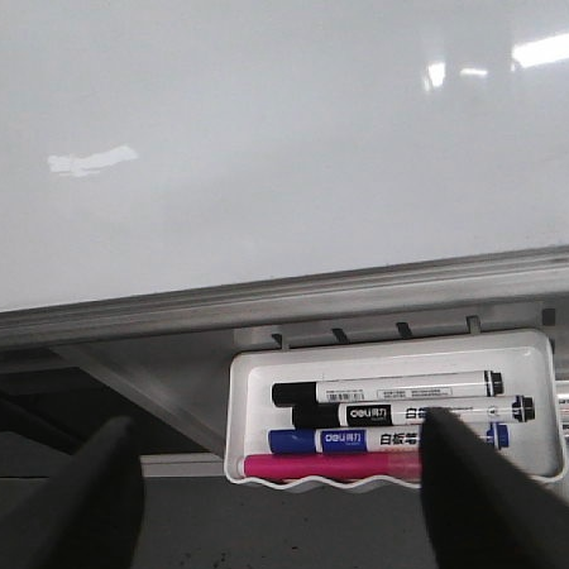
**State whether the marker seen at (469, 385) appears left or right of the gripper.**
It's right for the marker seen at (469, 385).

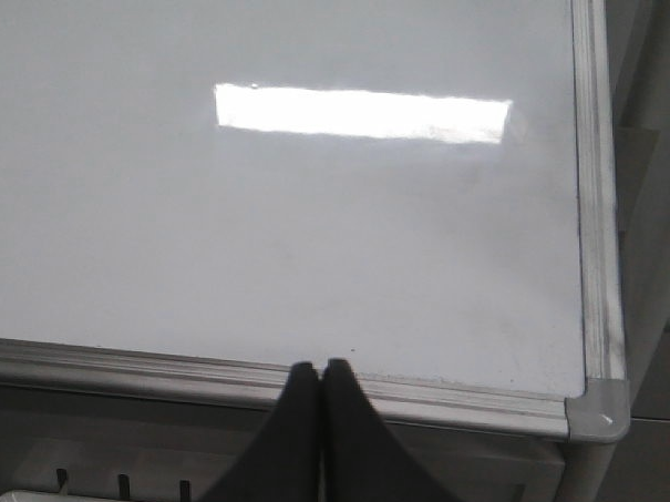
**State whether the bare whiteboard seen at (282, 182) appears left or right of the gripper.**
It's left for the bare whiteboard seen at (282, 182).

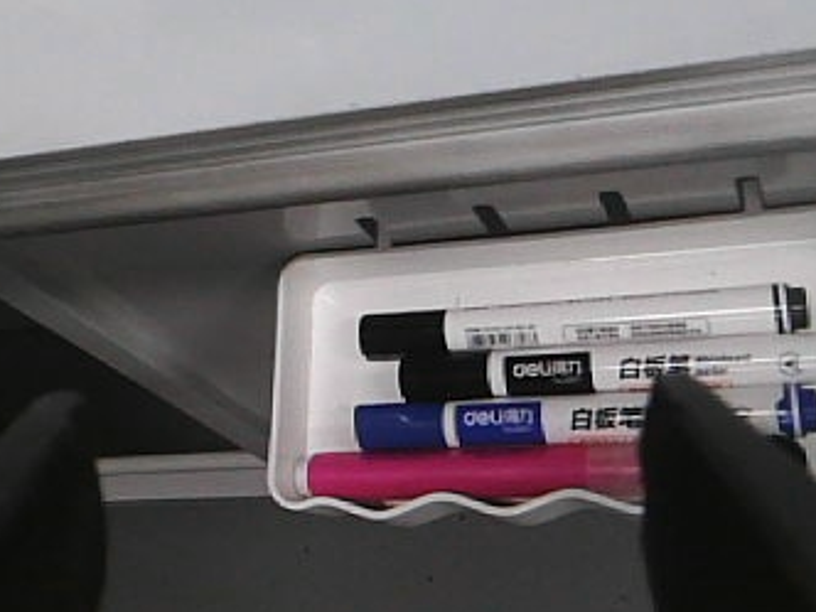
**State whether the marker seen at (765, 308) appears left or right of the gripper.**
It's right for the marker seen at (765, 308).

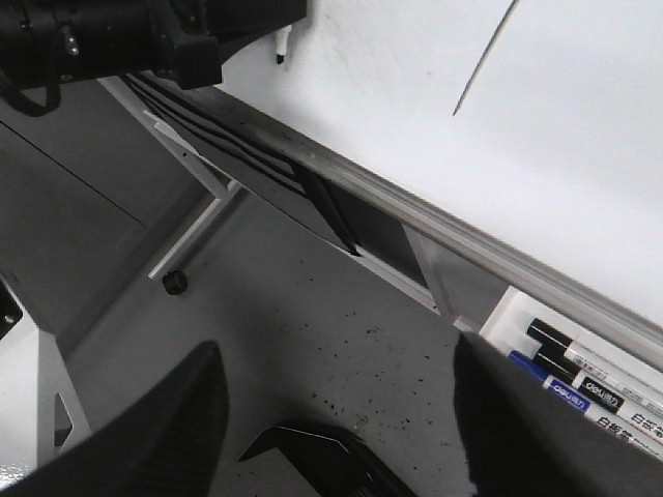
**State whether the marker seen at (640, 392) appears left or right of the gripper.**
It's right for the marker seen at (640, 392).

